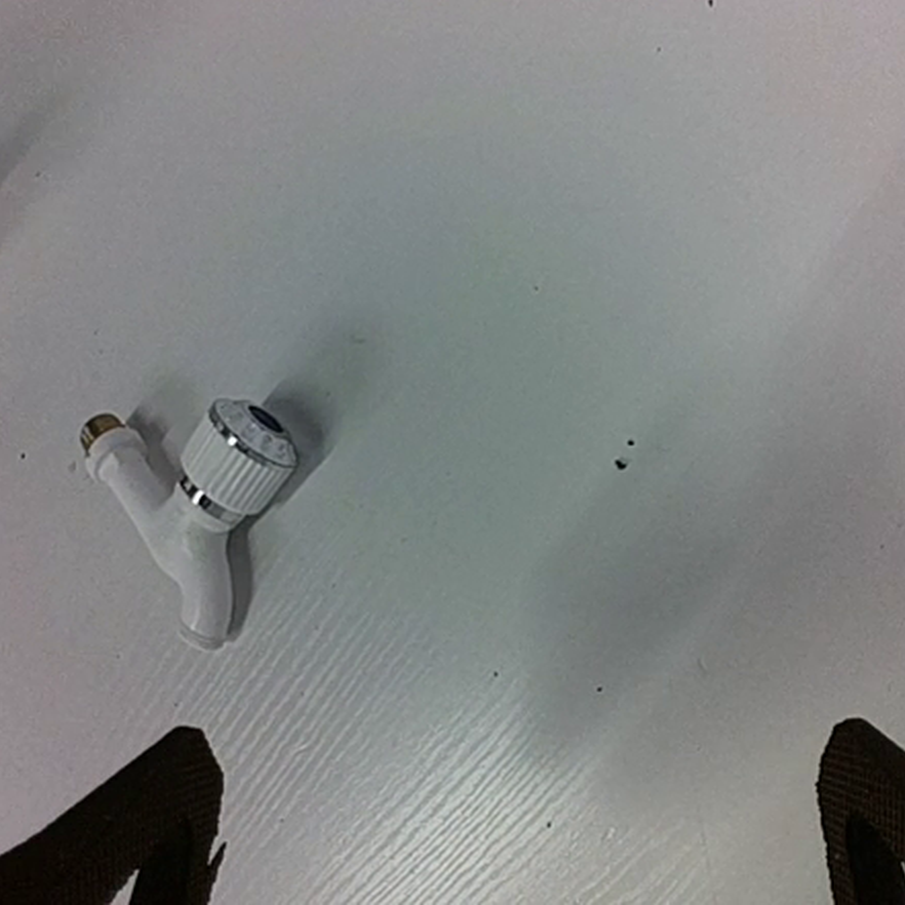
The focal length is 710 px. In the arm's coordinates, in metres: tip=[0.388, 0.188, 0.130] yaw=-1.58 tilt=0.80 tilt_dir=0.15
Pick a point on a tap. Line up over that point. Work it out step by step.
Tap: at (193, 503)
Going straight down, the gripper lands at: (594, 697)
Gap right in the image: about -0.139 m
Gap up in the image: about 0.064 m
Image right, in the arm's axes = (cos(yaw), sin(yaw)) = (cos(-1.58), sin(-1.58)) = (-0.009, -1.000)
Image up, in the arm's axes = (-sin(yaw), cos(yaw)) = (1.000, -0.009)
Move = gap right * image right + gap up * image up = -0.139 * (-0.009, -1.000) + 0.064 * (1.000, -0.009) = (0.065, 0.138) m
Goal = tip + move = (0.388, 0.188) + (0.065, 0.138) = (0.453, 0.326) m
Length of the move = sqrt(0.065^2 + 0.138^2) = 0.153 m
Already lined up (within 0.02 m)? 0.153 >= 0.02, so no
